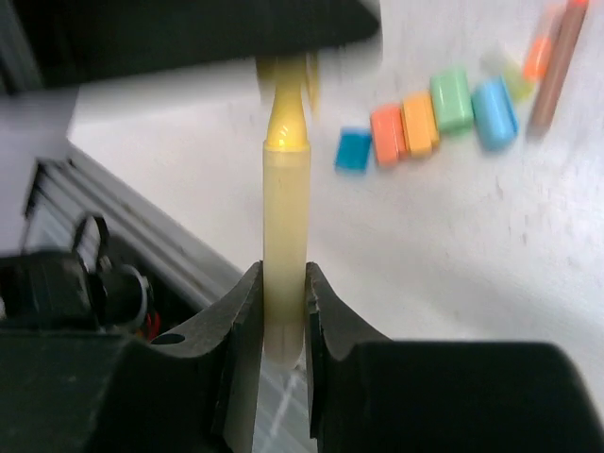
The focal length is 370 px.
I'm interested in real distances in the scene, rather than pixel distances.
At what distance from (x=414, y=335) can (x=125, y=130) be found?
422mm

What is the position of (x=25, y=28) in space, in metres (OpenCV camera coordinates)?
(-0.053, -0.039, 0.071)

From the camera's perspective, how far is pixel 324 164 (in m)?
0.313

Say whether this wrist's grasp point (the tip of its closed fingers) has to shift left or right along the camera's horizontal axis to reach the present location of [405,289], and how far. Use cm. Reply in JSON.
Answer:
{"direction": "right", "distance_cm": 8.2}

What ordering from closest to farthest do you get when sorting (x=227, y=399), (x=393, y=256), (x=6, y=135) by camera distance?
(x=227, y=399), (x=393, y=256), (x=6, y=135)

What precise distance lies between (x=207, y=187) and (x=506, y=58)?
0.929 ft

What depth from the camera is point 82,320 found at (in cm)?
31.5

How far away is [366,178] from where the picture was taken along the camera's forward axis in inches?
11.50

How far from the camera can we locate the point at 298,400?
1.040 ft

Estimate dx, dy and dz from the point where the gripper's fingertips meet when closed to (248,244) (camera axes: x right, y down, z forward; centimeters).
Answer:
(-4.5, -0.4, 20.2)

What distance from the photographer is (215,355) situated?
0.061 m

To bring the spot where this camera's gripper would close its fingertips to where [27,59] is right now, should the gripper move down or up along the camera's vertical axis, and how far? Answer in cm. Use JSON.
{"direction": "up", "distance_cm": 5.1}

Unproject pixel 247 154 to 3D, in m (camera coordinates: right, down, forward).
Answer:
(-0.053, -0.075, 0.359)

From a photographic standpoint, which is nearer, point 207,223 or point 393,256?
point 393,256

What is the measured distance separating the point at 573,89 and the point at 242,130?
0.266 meters

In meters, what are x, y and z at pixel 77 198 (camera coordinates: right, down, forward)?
(-0.321, -0.048, 0.523)

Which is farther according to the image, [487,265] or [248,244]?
[248,244]

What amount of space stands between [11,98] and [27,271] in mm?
289

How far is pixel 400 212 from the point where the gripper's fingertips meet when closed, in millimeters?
153

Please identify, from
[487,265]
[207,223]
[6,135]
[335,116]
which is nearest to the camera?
[487,265]

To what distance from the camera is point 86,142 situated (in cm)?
51.9

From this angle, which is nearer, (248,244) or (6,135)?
(248,244)

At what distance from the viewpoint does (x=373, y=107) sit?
0.292m

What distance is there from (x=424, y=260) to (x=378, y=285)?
0.128 feet

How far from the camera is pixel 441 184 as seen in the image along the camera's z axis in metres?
0.262

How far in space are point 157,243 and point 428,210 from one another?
0.311 metres

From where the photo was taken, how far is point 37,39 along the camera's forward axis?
0.235 feet
